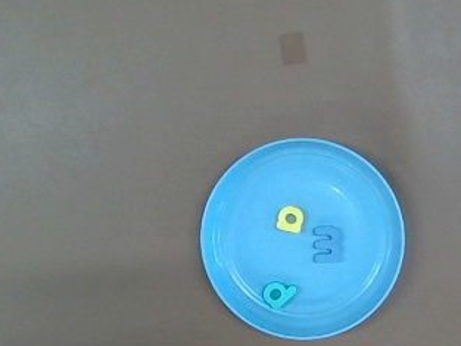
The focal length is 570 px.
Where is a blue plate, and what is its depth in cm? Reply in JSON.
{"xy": [364, 199], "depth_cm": 56.7}
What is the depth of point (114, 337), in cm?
59.6
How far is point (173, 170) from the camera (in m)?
0.571
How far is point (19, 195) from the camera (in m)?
0.578
